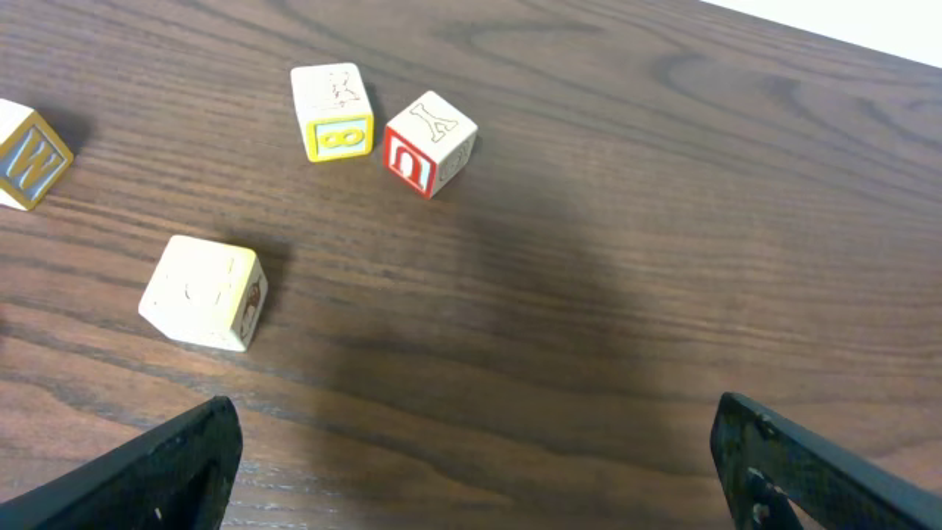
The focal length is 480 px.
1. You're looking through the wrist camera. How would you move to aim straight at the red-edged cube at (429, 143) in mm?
left: 17, up: 33
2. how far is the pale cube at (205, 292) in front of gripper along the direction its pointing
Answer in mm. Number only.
68
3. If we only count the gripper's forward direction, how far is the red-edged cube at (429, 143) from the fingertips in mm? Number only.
136
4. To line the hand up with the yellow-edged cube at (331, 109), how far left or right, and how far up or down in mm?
left: 58, up: 46
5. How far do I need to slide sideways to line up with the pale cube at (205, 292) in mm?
left: 87
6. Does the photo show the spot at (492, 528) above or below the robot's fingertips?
below
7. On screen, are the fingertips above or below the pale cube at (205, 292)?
below
